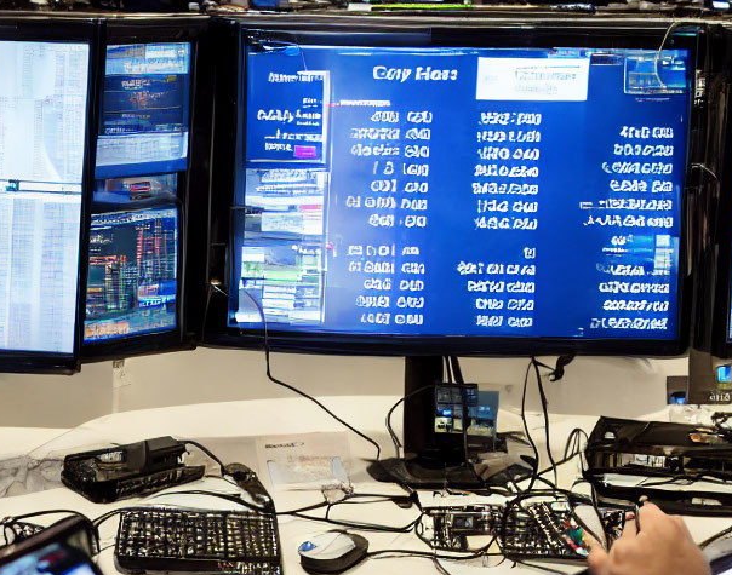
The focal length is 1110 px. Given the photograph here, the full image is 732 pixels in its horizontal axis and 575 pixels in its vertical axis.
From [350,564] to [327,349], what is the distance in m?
0.35

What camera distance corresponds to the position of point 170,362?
6.63ft

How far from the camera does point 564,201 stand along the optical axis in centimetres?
166

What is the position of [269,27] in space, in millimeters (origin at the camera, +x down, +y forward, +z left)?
(-382, 1620, 141)

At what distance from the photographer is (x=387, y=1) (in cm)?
453

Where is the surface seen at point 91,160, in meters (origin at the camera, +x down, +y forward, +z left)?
(-0.18, 1.53, 0.38)

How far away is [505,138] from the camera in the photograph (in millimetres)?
1634

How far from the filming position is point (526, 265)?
168 centimetres

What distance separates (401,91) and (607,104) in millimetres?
304

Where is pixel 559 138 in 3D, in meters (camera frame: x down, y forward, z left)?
(-0.22, 1.64, -0.29)

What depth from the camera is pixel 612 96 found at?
1.64 m

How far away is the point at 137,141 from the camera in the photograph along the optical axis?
1.62 m

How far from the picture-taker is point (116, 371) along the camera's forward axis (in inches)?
75.7

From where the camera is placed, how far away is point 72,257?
5.14 feet

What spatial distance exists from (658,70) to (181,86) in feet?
2.31

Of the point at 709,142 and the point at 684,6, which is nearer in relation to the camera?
the point at 709,142

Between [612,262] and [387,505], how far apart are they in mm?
499

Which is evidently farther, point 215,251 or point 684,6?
point 684,6

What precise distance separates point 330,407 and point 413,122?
593mm

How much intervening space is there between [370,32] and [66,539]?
0.85 metres
